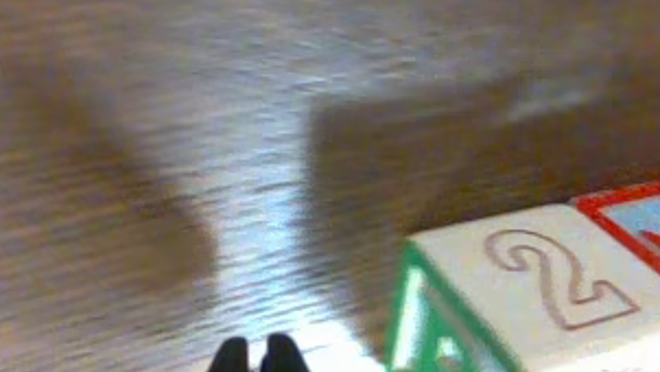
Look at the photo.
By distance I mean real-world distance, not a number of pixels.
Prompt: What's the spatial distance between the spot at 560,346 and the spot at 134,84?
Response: 6.2 centimetres

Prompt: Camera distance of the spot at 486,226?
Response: 11.4 centimetres

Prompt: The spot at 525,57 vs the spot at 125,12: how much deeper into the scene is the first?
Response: 2.8 centimetres

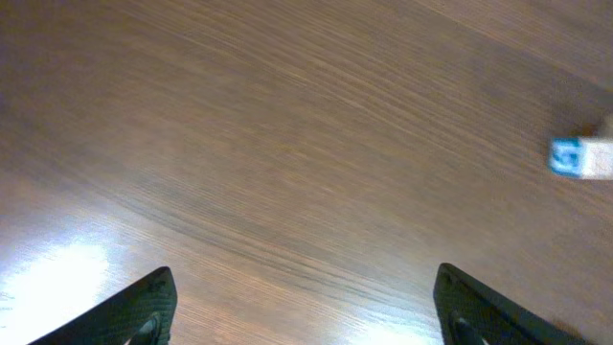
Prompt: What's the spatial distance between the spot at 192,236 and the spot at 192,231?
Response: 0.5 centimetres

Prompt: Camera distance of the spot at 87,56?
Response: 26.7 centimetres

